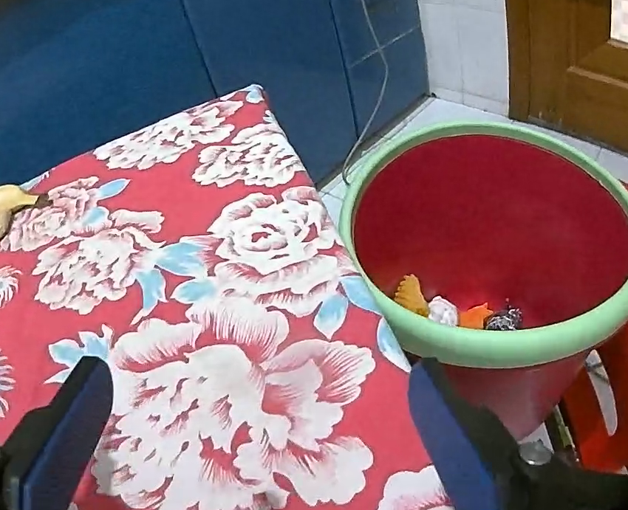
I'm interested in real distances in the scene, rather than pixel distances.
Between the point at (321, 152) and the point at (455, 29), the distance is 591 mm.
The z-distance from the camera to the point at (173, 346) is 269 mm.
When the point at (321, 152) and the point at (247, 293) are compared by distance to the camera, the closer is the point at (247, 293).
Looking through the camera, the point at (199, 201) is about 373 mm away.
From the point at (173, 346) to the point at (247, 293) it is 59 mm.
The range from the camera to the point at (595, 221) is 345 mm.
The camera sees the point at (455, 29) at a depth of 1218 mm.
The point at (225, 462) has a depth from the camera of 210 mm.
